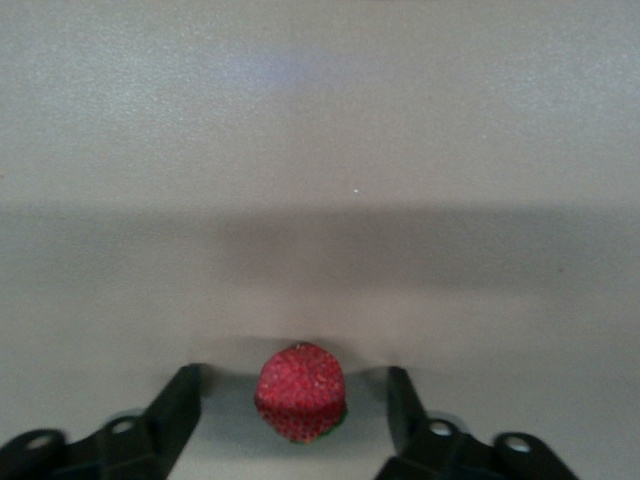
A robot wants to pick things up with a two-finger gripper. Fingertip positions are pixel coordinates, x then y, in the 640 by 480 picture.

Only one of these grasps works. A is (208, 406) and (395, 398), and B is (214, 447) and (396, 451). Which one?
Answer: A

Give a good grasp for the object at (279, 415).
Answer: [[226, 379], [376, 400]]

